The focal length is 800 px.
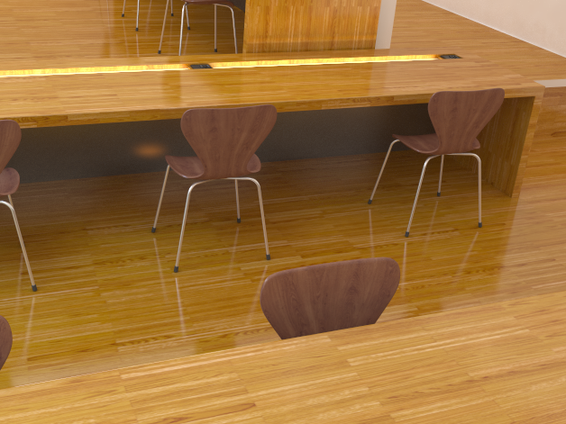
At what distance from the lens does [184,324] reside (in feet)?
9.60

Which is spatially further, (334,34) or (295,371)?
(334,34)

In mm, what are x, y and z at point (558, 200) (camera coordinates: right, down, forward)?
(1448, -61, 4256)

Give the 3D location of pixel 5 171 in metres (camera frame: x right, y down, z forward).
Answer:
(-1.08, -0.16, 3.07)

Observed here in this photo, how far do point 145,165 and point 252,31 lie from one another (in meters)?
0.88

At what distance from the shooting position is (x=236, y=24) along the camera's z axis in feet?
18.6

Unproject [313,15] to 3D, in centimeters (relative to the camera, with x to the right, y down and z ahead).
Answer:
(16, -102, 419)

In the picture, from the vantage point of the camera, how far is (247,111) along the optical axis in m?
3.06

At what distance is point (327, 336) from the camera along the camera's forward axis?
188 centimetres

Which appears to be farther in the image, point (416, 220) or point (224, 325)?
point (416, 220)

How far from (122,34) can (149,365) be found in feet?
12.6

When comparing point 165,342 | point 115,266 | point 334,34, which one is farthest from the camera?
point 334,34

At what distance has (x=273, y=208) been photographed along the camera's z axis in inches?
153

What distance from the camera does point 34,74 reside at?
358 centimetres

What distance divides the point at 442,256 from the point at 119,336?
152cm

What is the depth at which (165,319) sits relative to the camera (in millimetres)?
2945

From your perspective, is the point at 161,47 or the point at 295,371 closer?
the point at 295,371

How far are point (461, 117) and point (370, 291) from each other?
169cm

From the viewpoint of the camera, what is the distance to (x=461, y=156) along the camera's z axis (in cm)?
459

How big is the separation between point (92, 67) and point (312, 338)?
2.26m

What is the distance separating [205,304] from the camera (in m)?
3.06

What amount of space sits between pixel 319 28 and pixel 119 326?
6.85 ft

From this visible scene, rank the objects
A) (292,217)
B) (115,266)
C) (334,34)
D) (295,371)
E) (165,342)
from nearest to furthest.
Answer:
(295,371) → (165,342) → (115,266) → (292,217) → (334,34)
